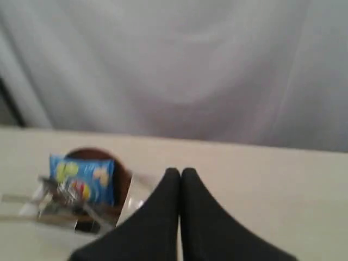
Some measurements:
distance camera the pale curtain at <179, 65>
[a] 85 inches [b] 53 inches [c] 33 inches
c
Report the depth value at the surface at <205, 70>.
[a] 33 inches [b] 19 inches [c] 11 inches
a
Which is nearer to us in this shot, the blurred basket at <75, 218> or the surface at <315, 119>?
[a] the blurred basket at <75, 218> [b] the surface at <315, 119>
a
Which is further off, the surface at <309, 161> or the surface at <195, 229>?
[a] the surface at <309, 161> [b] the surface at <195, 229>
a
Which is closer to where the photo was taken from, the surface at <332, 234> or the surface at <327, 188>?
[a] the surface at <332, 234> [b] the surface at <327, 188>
a
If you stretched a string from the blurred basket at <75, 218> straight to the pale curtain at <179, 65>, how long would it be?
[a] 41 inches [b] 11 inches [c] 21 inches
c
